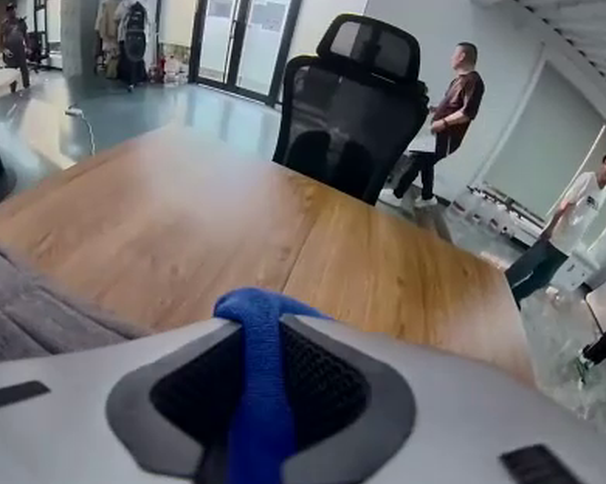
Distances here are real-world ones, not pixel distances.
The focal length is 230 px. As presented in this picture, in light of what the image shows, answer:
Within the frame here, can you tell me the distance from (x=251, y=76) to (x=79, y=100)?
267.4 cm

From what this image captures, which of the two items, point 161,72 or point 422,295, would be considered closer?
point 422,295

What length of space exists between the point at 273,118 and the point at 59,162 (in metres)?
2.733

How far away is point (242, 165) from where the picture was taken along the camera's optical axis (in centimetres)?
49.8

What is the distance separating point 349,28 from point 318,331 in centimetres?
89.0

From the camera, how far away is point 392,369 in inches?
2.55

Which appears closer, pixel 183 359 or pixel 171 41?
pixel 183 359

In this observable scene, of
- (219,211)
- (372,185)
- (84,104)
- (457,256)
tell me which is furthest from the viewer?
(84,104)

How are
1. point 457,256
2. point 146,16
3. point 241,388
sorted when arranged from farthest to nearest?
1. point 146,16
2. point 457,256
3. point 241,388

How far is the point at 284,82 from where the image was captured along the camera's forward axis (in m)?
0.707

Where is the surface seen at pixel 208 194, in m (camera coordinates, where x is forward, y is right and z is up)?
(0.397, -0.172, 0.084)

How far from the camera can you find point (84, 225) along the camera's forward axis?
25.8 cm

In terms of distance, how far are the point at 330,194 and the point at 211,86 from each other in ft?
13.815

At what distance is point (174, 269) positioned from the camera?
0.929ft

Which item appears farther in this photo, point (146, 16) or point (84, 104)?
point (146, 16)

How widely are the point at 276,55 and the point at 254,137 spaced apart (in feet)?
5.449

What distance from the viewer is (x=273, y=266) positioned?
13.65 inches

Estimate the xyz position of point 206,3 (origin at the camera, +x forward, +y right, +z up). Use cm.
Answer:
(239.2, -141.9, 382.9)

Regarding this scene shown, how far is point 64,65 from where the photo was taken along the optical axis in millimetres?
2267

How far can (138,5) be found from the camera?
2.013 metres

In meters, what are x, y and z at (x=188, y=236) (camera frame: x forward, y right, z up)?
(0.324, -0.170, 0.005)

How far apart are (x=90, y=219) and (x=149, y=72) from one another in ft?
14.647

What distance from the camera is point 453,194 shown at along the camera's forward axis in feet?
10.530
